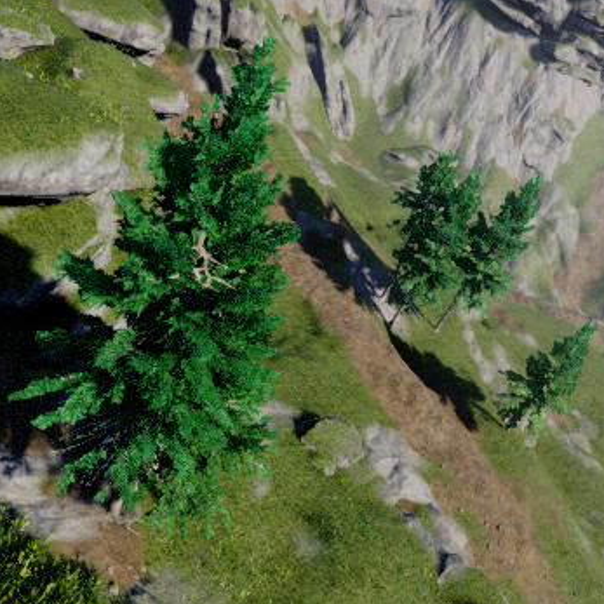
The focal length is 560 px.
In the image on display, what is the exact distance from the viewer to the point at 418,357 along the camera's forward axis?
41.3 metres

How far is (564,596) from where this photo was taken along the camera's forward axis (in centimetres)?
3002

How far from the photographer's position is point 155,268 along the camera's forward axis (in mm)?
11146

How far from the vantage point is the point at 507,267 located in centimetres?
6822

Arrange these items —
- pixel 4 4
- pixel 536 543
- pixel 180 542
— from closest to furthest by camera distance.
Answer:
pixel 180 542, pixel 4 4, pixel 536 543

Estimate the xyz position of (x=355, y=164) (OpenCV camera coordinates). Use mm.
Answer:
(6822, -17045, 66858)

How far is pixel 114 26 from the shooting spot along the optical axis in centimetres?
3309

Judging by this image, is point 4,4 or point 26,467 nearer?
point 26,467

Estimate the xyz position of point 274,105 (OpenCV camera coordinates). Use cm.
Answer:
(-222, -1692, 4687)

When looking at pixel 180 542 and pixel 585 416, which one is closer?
pixel 180 542

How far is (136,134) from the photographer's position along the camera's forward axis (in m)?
27.5

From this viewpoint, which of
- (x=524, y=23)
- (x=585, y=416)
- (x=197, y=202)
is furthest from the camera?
(x=524, y=23)

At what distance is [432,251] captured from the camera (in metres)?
35.6

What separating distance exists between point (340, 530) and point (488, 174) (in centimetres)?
6173

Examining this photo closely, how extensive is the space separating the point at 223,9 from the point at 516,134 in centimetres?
4666

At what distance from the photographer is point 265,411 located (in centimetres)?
2589

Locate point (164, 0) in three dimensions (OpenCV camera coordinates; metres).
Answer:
(-11.23, -25.12, 45.84)

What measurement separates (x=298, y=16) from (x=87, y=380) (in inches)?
2557

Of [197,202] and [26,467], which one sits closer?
[197,202]

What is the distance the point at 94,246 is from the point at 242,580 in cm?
1271

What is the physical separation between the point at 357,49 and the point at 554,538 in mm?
61407

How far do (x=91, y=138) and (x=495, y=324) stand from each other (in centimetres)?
4652

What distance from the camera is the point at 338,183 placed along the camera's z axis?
58.2m
